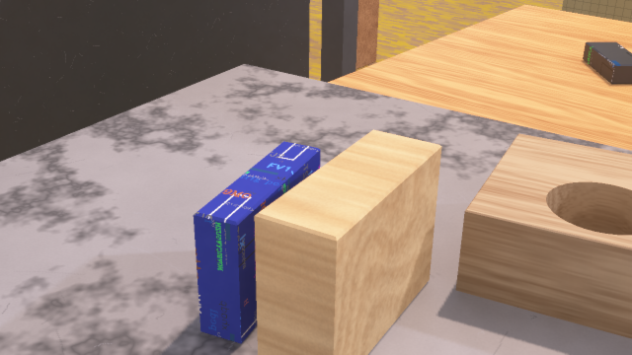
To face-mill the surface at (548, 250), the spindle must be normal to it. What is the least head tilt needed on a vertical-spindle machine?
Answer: Around 90°.
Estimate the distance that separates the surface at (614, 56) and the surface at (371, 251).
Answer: Around 0.347 m.
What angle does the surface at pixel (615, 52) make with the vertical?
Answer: Around 90°.
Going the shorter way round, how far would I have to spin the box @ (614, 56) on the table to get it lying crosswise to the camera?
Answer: Around 88°.
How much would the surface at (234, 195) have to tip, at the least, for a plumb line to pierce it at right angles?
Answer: Around 0°.
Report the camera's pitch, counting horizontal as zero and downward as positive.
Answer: Around 26°.
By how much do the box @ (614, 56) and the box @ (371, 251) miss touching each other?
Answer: Around 0.276 m.
